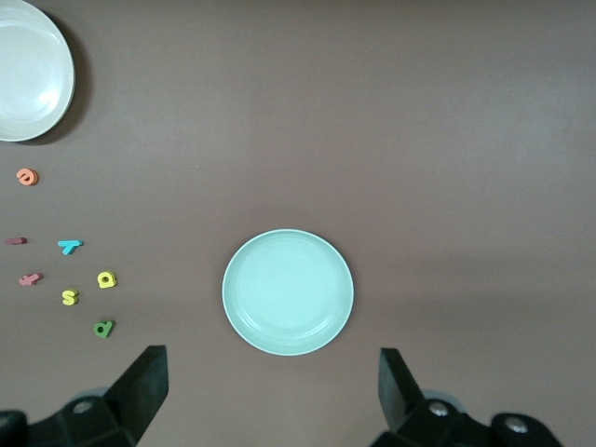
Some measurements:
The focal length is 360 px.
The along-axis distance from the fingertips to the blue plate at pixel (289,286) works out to 39 cm.
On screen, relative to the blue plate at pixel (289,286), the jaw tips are lower.
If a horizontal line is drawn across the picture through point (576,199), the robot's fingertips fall below it.
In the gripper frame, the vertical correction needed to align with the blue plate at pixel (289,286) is 8 cm down.
